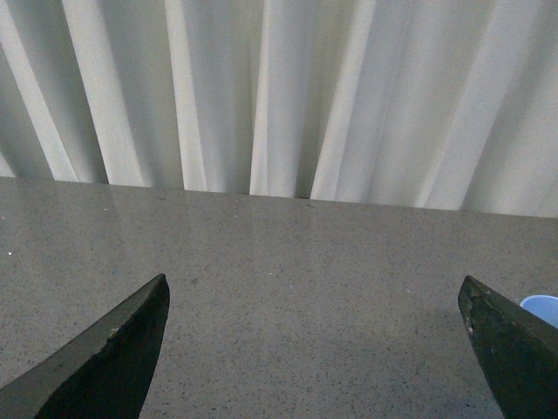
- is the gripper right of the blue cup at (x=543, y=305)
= no
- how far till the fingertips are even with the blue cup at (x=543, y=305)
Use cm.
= 16.0
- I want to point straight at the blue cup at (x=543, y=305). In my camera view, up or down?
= down
